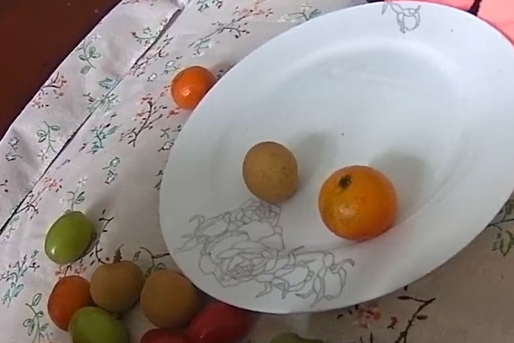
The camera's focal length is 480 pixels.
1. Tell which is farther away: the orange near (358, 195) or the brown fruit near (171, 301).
The brown fruit
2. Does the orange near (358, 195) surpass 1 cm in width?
Yes
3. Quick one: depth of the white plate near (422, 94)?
22.7 cm
